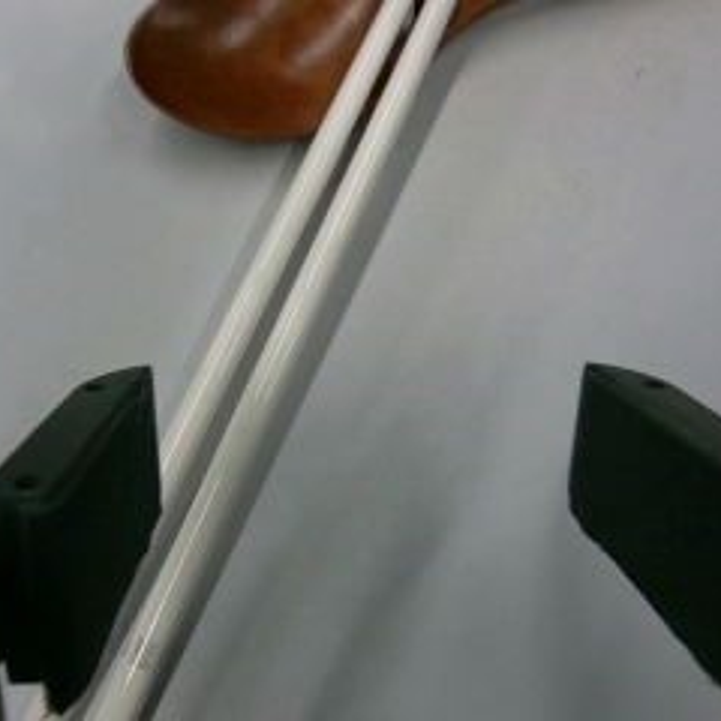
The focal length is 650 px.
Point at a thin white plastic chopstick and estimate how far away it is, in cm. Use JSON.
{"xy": [136, 668], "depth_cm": 13.3}
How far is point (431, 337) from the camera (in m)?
0.138
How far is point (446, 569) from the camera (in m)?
0.131
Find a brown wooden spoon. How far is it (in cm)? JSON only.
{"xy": [238, 64], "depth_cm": 13.1}
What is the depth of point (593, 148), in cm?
14.1
